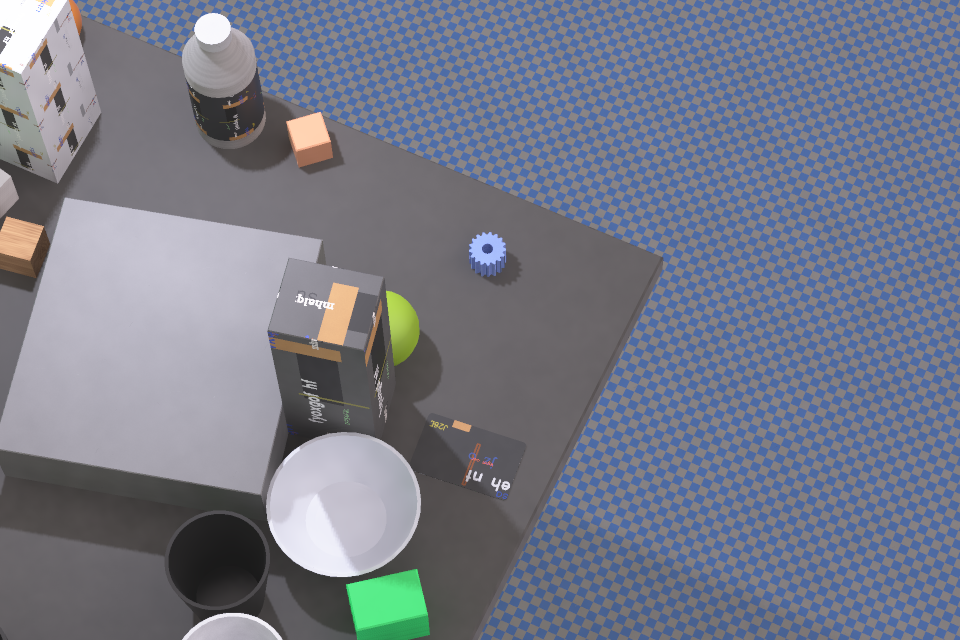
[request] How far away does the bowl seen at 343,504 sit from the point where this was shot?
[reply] It's about 2.19 m away.
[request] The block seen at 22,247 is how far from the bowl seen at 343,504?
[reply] Somewhere around 0.35 m.
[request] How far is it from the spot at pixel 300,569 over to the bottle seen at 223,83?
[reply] My estimate is 0.41 m.
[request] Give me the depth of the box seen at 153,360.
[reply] Somewhere near 2.19 m.
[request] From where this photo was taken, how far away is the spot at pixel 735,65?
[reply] Somewhere near 3.26 m.
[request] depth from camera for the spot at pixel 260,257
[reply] 2.23 m or so.
